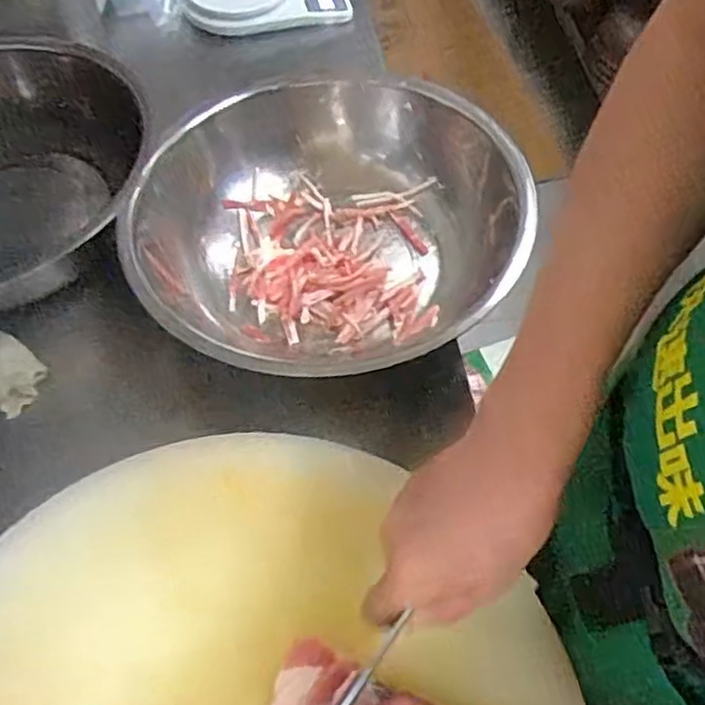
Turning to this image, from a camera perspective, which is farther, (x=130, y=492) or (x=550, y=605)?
(x=130, y=492)

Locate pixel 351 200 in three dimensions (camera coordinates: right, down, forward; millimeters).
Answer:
(0, -171, 811)

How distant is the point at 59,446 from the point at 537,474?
1.565 ft

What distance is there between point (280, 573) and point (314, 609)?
0.037 metres

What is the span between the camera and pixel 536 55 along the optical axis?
222.6cm

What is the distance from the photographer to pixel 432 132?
0.776 meters

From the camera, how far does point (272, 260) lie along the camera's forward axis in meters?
0.733

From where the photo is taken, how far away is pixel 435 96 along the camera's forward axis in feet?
2.493

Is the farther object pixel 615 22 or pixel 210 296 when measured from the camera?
pixel 615 22

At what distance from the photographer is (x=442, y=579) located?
37.3 centimetres

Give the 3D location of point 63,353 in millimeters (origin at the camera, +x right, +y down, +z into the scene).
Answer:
(-278, 1, 699)

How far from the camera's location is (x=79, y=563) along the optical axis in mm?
535

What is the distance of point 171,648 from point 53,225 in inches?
22.82

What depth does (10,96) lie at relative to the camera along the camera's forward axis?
2.664 ft

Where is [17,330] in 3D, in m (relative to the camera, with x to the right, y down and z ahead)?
(-0.325, -0.021, 0.705)

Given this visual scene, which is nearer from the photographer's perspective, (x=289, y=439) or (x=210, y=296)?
(x=289, y=439)

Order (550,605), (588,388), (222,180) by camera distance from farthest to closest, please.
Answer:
(222,180) > (550,605) > (588,388)

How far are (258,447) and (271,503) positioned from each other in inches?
1.88

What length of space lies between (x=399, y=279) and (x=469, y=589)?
1.318ft

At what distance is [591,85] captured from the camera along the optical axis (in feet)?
7.634

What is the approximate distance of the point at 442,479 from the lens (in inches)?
14.79

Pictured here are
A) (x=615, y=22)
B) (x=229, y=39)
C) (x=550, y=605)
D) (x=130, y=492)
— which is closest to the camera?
(x=550, y=605)

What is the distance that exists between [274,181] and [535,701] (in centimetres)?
58.0
